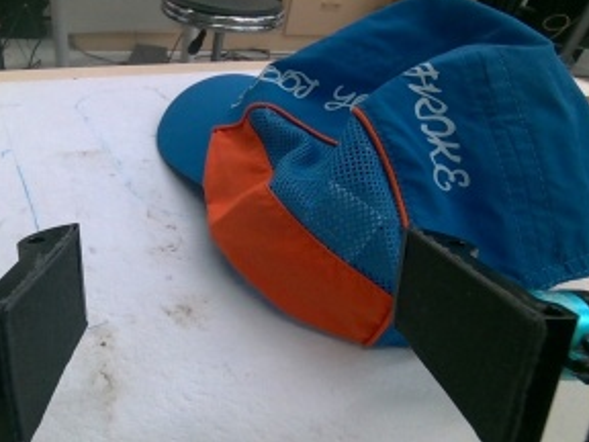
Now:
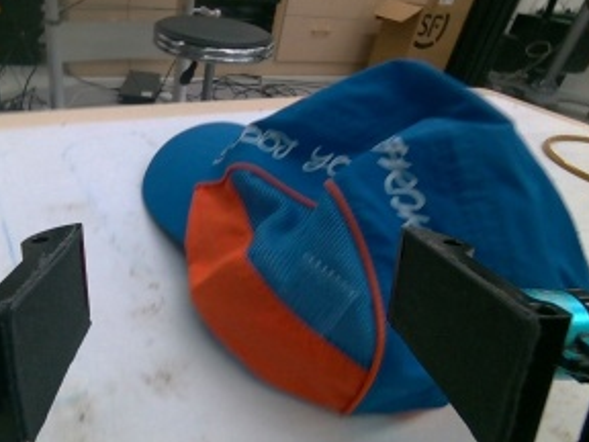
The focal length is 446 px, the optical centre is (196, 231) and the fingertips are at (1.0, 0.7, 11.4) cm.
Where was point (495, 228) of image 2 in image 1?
[530, 151]
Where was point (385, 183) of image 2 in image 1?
[415, 107]
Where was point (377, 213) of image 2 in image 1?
[406, 138]
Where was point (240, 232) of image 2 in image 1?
[259, 170]
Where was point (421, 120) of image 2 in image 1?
[452, 49]
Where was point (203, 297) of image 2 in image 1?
[222, 232]
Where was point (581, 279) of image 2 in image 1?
out of view
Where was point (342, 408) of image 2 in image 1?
[365, 338]
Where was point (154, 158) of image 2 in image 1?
[168, 108]
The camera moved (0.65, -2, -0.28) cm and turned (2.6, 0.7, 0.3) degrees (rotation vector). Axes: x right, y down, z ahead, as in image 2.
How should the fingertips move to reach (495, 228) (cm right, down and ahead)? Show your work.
In image 1: (530, 151)
Lens distortion: small
With the camera's turn undone = (530, 151) rotated by (-2.6, -0.7, -0.3) degrees = (519, 171)
Disparity in y = 171 - 228 = -57 px
Pixels from centre = 171 - 231 = -60 px
Depth = (focal length × move down - pixels from centre × move ahead) / disparity = (446 × (-2) - (-60) × (-0.28)) / (-57) = (-892 - 16.8) / (-57) = -908.8 / (-57) = 15.9 cm
Right of the camera = (x - centre x) × depth / focal length = (495 - 196) × 15.9 / 446 = 10.7 cm
Down from the camera = (y - centre y) × depth / focal length = (228 - 231) × 15.9 / 446 = -0.1 cm
Offset = (right, down, depth) - fingertips = (10.7, -0.1, 15.9) - (1.0, 0.7, 11.4) = (9.7, -0.8, 4.5) cm
Is that point where the fingertips would close? no
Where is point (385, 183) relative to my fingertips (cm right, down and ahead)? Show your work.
In image 1: (415, 107)
Lens distortion: small
With the camera's turn undone = (415, 107) rotated by (-2.6, -0.7, -0.3) degrees = (405, 128)
Disparity in y = 128 - 183 = -55 px
Pixels from centre = 128 - 231 = -103 px
Depth = (focal length × move down - pixels from centre × move ahead) / disparity = (446 × (-2) - (-103) × (-0.28)) / (-55) = (-892 - 28.84) / (-55) = -920.84 / (-55) = 16.7 cm
Right of the camera = (x - centre x) × depth / focal length = (385 - 196) × 16.7 / 446 = 7.1 cm
Down from the camera = (y - centre y) × depth / focal length = (183 - 231) × 16.7 / 446 = -1.8 cm
Offset = (right, down, depth) - fingertips = (7.1, -1.8, 16.7) - (1.0, 0.7, 11.4) = (6.1, -2.5, 5.3) cm
Is that point where the fingertips would close? no
